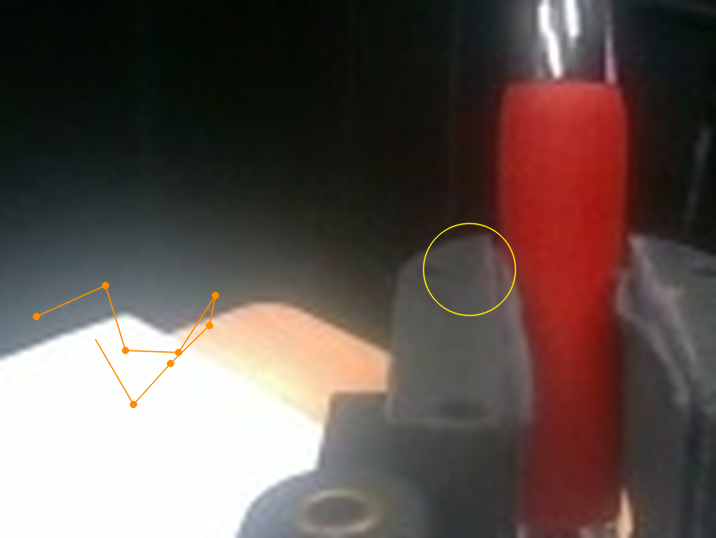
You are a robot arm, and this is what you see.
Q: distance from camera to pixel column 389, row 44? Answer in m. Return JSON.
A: {"estimate_m": 1.45}
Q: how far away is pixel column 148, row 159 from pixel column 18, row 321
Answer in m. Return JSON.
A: {"estimate_m": 0.24}
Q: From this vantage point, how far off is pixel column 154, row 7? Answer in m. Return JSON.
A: {"estimate_m": 1.32}
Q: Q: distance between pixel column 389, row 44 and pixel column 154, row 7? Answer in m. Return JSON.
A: {"estimate_m": 0.30}
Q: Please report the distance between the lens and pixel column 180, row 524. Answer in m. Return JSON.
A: {"estimate_m": 0.45}
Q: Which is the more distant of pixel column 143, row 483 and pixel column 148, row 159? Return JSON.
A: {"estimate": "pixel column 148, row 159"}
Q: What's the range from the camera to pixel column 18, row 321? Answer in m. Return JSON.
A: {"estimate_m": 1.31}
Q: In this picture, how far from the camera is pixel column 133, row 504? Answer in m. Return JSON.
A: {"estimate_m": 0.46}
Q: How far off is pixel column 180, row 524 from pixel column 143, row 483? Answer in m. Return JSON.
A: {"estimate_m": 0.03}
